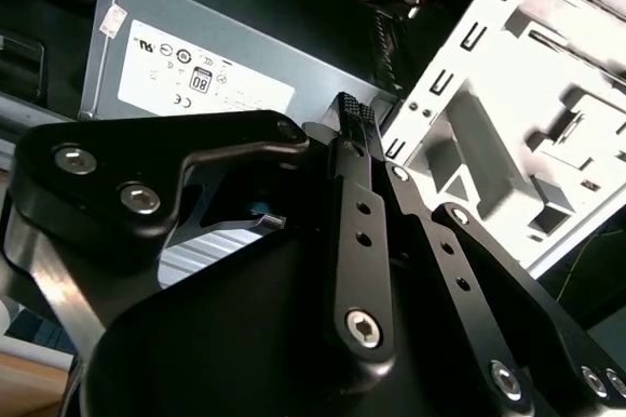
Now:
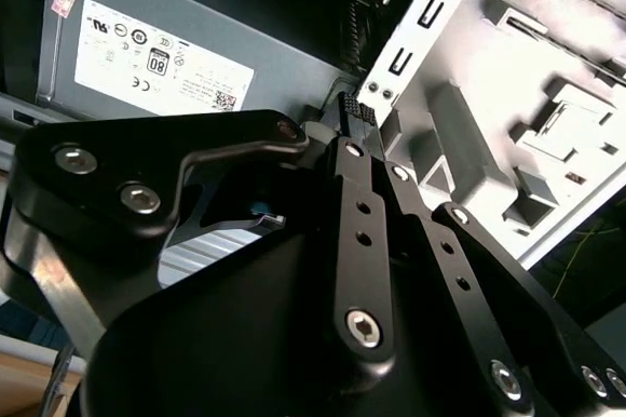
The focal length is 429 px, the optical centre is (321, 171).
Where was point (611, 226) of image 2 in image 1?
[615, 228]
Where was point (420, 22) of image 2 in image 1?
[462, 45]
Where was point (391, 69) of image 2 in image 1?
[432, 89]
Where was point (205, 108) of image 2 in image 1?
hidden
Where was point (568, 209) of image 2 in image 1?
[582, 215]
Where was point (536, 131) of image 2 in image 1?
[554, 140]
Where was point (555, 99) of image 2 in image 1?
[573, 109]
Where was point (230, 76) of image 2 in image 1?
[270, 93]
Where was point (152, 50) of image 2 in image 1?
[196, 69]
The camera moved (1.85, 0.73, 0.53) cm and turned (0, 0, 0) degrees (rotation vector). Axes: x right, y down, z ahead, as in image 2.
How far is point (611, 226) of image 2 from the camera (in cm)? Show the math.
In image 1: (615, 228)
Lens distortion: small
Without the rotation = (615, 228) rotated by (0, 0, 0) degrees = (615, 228)
Parallax in x = 615 − 611 = 4 px, too small to triangulate
Depth by eye ≈ 150.1 cm
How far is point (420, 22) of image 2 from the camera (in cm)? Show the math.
In image 1: (462, 45)
Lens distortion: small
Without the rotation = (462, 45) rotated by (0, 0, 0) degrees = (462, 45)
Parallax in x = 462 − 420 = 42 px
Pixels from centre = 462 − 321 = 141 px
Depth = (focal length × move right − pixels from centre × move ahead) / parallax = (429 × 1.85 − 141 × 0.53) / 42 = (793.65 − 74.73) / 42 = 718.92 / 42 = 17.1 cm
